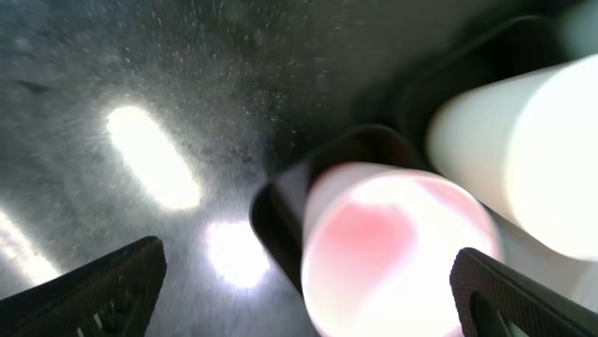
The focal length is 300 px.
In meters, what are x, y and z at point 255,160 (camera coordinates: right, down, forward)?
(-0.023, -0.005, 0.188)

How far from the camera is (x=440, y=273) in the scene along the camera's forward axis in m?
0.126

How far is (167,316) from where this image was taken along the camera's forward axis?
0.655 feet

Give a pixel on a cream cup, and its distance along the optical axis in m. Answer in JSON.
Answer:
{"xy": [523, 140], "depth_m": 0.115}

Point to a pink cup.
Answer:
(392,248)

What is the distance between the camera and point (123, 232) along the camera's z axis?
0.187 metres

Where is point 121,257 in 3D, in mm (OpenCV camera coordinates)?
(-43, 23, 77)

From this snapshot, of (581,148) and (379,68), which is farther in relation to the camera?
(379,68)

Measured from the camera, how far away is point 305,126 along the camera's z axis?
18.7 centimetres

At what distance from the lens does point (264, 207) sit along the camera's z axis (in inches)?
7.42

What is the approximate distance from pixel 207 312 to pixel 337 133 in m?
0.146

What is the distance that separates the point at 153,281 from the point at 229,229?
95 mm

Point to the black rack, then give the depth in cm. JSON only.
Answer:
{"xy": [276, 211], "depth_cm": 18.9}

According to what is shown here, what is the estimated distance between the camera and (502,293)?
66 mm

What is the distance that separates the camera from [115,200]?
18.3 cm

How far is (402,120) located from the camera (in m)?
0.193

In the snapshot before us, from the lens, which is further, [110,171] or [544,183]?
[110,171]

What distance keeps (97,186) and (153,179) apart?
3.3 centimetres

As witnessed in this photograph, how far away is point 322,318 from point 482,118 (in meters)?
0.116

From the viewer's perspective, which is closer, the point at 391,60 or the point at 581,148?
the point at 581,148
